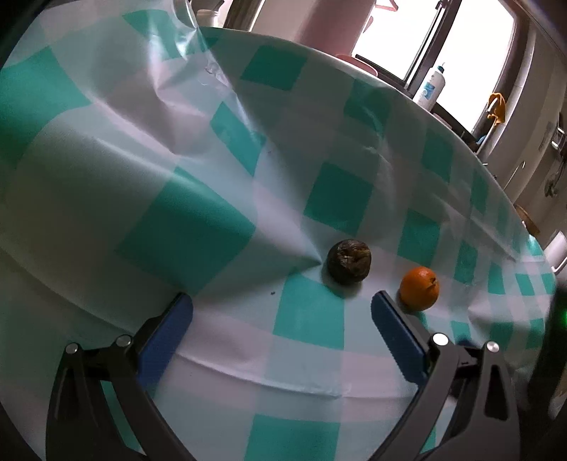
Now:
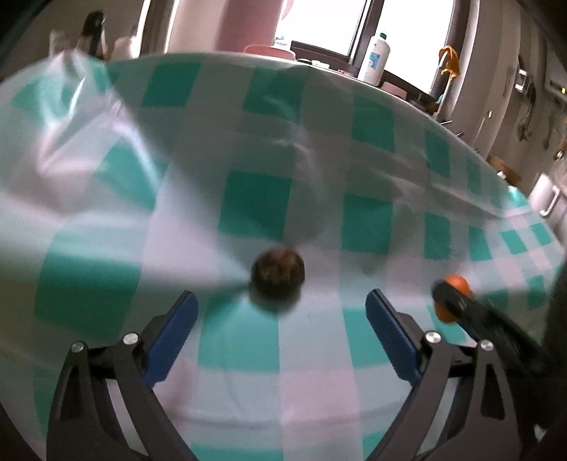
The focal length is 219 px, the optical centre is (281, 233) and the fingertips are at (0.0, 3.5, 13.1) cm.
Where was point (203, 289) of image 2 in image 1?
[290, 260]
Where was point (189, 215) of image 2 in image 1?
[282, 191]
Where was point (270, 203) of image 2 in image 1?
[353, 200]
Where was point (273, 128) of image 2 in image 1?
[365, 137]
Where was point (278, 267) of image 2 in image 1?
[354, 257]
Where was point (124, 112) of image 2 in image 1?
[223, 78]
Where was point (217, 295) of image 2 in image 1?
[297, 269]
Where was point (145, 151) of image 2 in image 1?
[247, 120]
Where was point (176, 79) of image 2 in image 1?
[281, 64]
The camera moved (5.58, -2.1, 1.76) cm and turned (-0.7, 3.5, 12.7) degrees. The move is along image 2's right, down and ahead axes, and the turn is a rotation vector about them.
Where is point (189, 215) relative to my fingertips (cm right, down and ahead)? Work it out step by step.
In image 1: (282, 191)
Lens distortion: too large to triangulate
Depth by eye: about 16.7 cm
Right of the camera: about -7.5 cm
Down from the camera: about -1.4 cm
Offset = (right, down, depth) - fingertips = (-7.5, -1.4, 16.7) - (0.0, 3.5, 13.1) = (-7.5, -4.9, 3.6) cm
Between the fingers? no
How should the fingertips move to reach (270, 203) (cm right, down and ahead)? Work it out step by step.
In image 1: (353, 200)
Lens distortion: small
Without the rotation = (353, 200) rotated by (0.7, -3.5, -12.7) degrees = (330, 185)
Shift in x = 330 - 270 = 60 px
Pixels from centre = 330 - 281 = 49 px
Depth = (focal length * move right - pixels from centre * move ahead) / shift = (219 * 5.58 - 49 * 1.76) / 60 = (1222.02 - 86.24) / 60 = 1135.78 / 60 = 18.9 cm
Right of the camera = (x - centre x) * depth / focal length = (270 - 281) * 18.9 / 219 = -0.9 cm
Down from the camera = (y - centre y) * depth / focal length = (203 - 233) * 18.9 / 219 = -2.6 cm
Offset = (right, down, depth) - fingertips = (-0.9, -2.6, 18.9) - (0.0, 3.5, 13.1) = (-0.9, -6.1, 5.8) cm
Between the fingers? no
